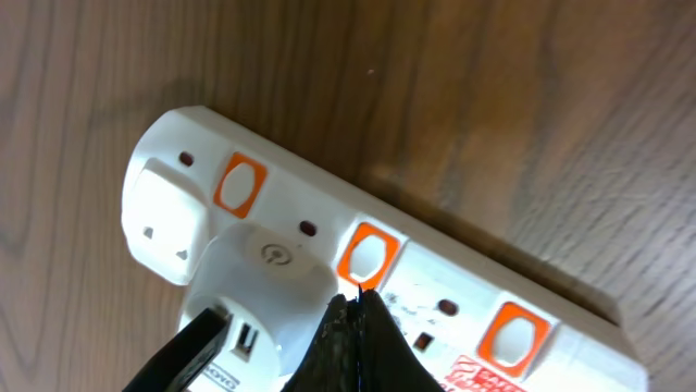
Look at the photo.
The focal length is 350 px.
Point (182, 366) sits 8.8 cm from the camera.
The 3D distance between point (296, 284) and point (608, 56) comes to 11.2 cm.
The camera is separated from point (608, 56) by 10.1 cm.
